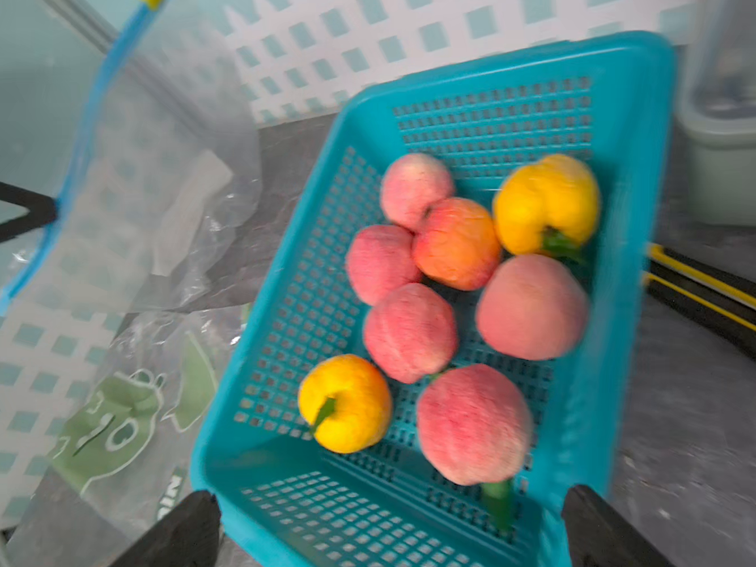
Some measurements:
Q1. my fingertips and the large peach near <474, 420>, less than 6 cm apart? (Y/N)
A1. N

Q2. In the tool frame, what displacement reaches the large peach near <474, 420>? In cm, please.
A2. 5.0 cm to the right, 7.4 cm down and 11.5 cm forward

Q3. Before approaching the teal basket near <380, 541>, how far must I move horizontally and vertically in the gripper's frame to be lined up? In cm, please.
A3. 0.7 cm to the left and 14.7 cm down

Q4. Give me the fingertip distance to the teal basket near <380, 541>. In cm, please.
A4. 17.4 cm

